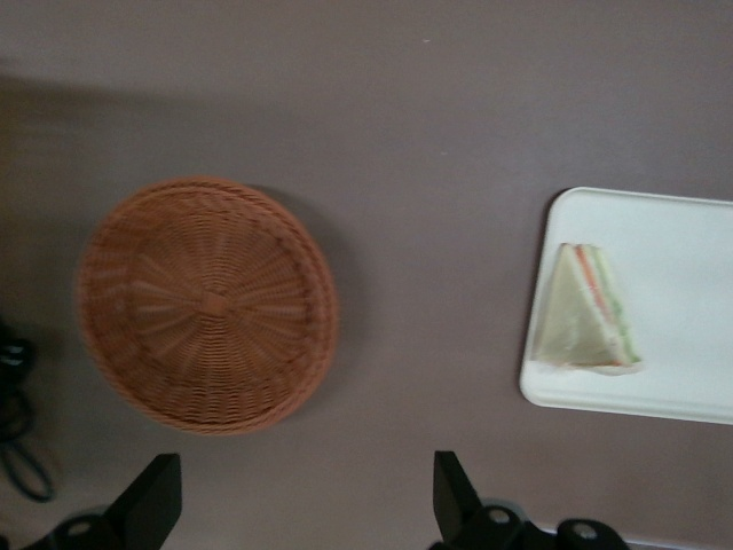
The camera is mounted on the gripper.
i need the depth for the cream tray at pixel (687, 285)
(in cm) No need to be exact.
52cm
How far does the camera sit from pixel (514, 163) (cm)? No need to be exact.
50cm
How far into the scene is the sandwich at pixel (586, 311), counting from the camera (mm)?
499mm
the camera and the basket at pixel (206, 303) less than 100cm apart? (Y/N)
Y
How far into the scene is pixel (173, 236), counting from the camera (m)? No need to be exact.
0.51m
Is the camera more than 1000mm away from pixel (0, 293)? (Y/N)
N
